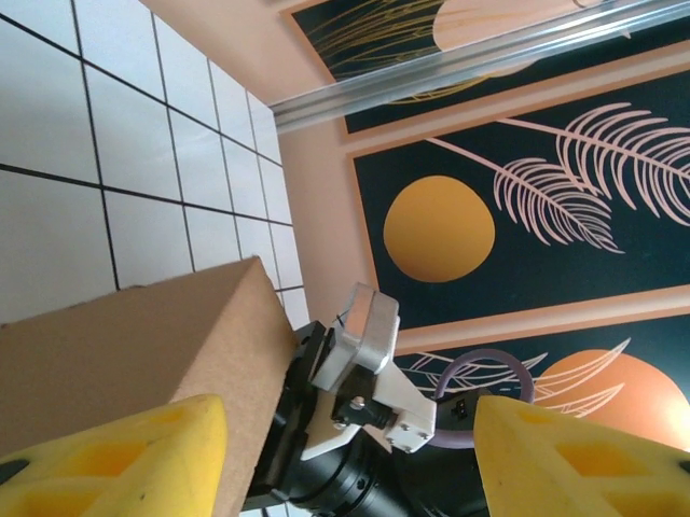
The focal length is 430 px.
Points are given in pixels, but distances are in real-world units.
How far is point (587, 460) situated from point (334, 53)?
63.7 cm

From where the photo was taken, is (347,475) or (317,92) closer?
(347,475)

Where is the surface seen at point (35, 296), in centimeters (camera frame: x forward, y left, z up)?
(25.2, 18.4, -2.1)

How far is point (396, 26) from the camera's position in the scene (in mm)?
570

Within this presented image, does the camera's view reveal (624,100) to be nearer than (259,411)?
No

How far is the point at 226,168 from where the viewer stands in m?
0.518

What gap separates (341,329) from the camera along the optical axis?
184 mm

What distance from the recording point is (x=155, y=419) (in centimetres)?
7.8

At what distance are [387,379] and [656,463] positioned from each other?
12.3 cm

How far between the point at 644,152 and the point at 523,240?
215 millimetres

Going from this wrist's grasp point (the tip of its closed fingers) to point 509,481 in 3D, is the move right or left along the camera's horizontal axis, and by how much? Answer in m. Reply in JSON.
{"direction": "right", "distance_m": 0.029}

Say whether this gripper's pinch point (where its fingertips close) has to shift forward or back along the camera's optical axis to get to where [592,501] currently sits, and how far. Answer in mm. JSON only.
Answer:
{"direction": "back", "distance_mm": 38}

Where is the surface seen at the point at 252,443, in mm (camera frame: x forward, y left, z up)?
(170, 36, -73)

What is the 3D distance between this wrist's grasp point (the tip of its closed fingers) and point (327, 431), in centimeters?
12.3

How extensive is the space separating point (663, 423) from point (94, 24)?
0.850 m

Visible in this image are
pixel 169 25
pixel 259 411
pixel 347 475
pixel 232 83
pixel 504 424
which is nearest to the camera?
pixel 504 424

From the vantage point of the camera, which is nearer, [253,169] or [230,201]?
[230,201]

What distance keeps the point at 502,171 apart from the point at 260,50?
411 millimetres

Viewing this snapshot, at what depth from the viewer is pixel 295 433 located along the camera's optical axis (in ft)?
0.692

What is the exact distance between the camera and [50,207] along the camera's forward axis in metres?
0.273

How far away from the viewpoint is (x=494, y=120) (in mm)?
687

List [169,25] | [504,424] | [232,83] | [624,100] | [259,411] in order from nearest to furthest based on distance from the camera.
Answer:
[504,424]
[259,411]
[169,25]
[232,83]
[624,100]

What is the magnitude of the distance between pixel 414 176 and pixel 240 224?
0.328 meters

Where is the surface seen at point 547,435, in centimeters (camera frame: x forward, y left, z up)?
(7.2, -3.5, -3.0)

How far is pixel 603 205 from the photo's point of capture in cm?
64.9

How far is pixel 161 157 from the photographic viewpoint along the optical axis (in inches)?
15.52

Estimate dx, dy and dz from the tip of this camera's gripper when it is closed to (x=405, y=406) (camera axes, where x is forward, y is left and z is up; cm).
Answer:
(8.9, -2.6, -2.8)
